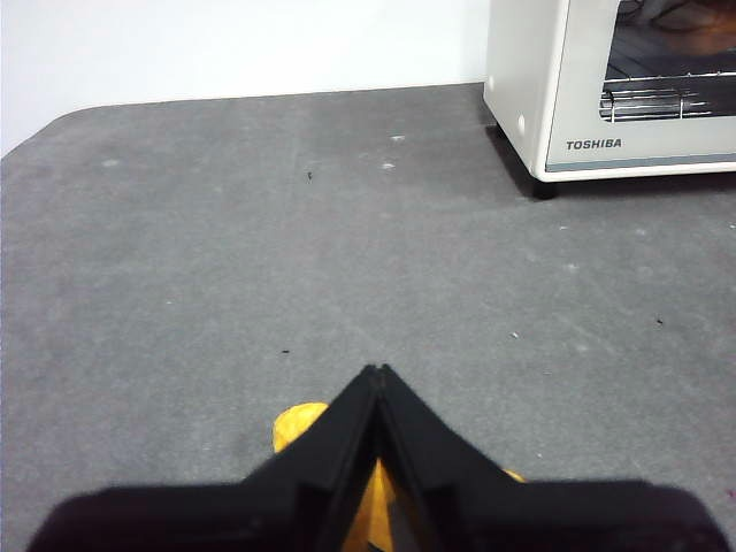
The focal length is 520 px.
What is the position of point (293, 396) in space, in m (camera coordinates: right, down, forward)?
(-0.043, 0.063, 0.274)

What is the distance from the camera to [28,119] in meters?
0.718

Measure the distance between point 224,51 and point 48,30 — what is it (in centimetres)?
21.7

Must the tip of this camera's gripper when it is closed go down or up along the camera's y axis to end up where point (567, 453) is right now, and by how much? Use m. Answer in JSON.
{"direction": "down", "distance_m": 0.050}

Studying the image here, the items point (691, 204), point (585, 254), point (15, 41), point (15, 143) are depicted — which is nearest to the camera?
point (585, 254)

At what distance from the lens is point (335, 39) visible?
2.261 ft

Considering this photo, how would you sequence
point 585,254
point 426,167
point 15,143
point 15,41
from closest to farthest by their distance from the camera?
point 585,254 < point 426,167 < point 15,41 < point 15,143

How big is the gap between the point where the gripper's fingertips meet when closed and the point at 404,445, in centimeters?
3.4

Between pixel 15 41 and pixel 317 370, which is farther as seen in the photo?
pixel 15 41

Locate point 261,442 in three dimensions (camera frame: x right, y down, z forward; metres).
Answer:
(-0.055, 0.079, 0.251)

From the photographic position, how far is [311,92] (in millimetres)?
726

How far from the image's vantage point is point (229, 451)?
248 mm

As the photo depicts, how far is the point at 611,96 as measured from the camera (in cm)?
36.8

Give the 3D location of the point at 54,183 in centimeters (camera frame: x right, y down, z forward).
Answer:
(-31.7, -9.2, 51.6)

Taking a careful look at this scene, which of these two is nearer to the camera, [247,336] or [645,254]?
[247,336]

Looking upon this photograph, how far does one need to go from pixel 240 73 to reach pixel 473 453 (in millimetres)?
717

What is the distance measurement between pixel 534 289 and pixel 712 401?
115mm

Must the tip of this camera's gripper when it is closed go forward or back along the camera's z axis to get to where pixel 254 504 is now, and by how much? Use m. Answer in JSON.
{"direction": "back", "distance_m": 0.068}

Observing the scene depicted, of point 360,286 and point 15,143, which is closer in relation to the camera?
point 360,286

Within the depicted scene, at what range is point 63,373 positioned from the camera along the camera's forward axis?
298mm

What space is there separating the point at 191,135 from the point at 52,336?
350 mm

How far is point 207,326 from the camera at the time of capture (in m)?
0.325

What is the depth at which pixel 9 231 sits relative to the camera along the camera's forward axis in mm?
439

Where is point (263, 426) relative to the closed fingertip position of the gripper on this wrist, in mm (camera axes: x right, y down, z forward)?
(-57, 44, 136)

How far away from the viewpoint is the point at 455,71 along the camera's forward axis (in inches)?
28.49

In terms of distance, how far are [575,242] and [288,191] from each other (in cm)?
25.0

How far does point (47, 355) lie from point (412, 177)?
0.320 meters
